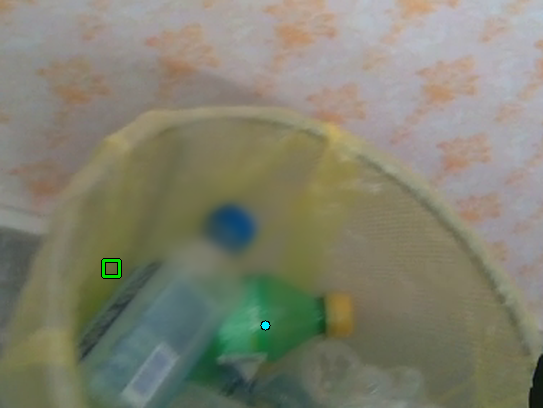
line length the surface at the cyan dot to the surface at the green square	111 mm
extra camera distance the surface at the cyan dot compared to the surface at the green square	50 mm
